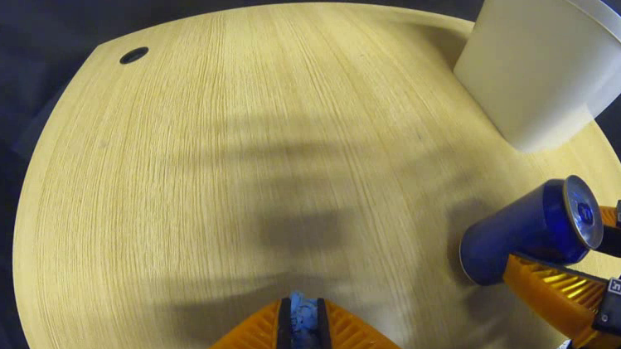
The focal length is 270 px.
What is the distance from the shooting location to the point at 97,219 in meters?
0.165

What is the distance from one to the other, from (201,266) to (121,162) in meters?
0.131

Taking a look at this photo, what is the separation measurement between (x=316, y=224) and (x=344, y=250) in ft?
0.092

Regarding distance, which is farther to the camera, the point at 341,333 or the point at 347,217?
the point at 347,217

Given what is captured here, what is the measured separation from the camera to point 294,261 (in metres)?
0.164

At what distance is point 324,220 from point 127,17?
43.0 cm

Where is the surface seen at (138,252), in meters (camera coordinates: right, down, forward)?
(-0.126, 0.063, 0.156)

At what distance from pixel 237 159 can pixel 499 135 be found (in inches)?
10.80

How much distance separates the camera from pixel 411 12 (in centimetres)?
38.8

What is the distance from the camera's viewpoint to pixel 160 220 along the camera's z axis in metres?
0.171

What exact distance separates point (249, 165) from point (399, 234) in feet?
0.410

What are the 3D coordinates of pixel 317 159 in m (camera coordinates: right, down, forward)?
(0.005, -0.013, 0.204)

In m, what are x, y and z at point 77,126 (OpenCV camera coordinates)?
(-0.264, -0.070, 0.212)

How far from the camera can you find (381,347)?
81 millimetres

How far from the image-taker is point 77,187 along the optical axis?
6.96 inches

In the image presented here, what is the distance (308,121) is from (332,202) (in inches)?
3.33

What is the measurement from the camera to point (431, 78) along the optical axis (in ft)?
0.899

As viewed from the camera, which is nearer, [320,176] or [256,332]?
[256,332]

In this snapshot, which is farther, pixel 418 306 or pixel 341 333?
pixel 418 306

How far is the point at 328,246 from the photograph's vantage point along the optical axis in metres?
0.170

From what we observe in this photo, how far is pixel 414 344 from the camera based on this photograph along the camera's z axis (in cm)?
13.8
